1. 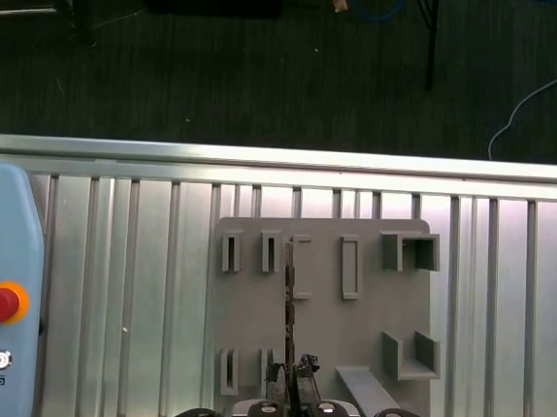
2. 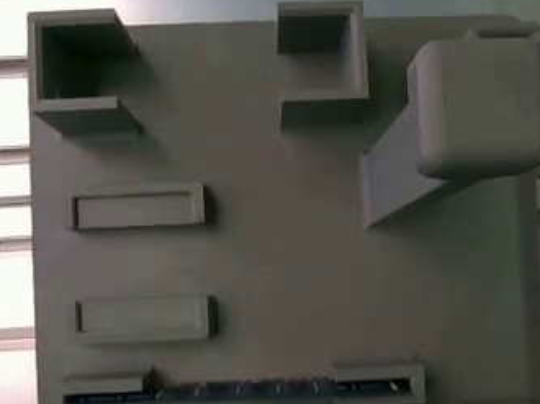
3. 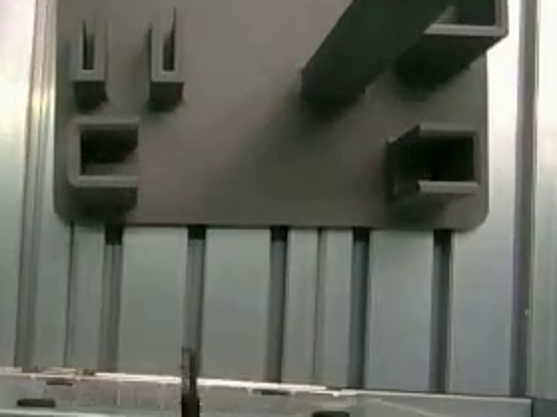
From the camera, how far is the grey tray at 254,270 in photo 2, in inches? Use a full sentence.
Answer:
The distance between the lens and the grey tray at 254,270 in photo 2 is 10.8 inches.
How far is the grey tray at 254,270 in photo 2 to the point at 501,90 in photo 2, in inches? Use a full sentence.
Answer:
The straight-line distance between the grey tray at 254,270 in photo 2 and the point at 501,90 in photo 2 is 6.1 inches.
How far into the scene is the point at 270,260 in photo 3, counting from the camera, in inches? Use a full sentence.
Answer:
Along the camera's viewing axis, the point at 270,260 in photo 3 is 15.2 inches out.
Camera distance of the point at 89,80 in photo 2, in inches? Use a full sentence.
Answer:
The distance between the lens and the point at 89,80 in photo 2 is 11.2 inches.
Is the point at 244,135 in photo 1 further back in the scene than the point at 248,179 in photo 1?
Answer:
yes
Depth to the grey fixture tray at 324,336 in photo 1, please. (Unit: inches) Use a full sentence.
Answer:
The grey fixture tray at 324,336 in photo 1 sits 14.3 inches from the camera.
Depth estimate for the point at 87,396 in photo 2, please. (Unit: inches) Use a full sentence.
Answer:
As far as I can tell, the point at 87,396 in photo 2 is 9.8 inches from the camera.
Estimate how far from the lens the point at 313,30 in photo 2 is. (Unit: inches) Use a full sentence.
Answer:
As far as I can tell, the point at 313,30 in photo 2 is 10.4 inches from the camera.
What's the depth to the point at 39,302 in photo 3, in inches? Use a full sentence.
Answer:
The photo places the point at 39,302 in photo 3 at a depth of 14.0 inches.
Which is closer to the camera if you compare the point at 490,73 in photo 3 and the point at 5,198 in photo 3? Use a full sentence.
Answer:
Of the point at 490,73 in photo 3 and the point at 5,198 in photo 3, nearest the camera position is the point at 5,198 in photo 3.
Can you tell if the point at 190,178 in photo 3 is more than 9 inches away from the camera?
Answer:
yes
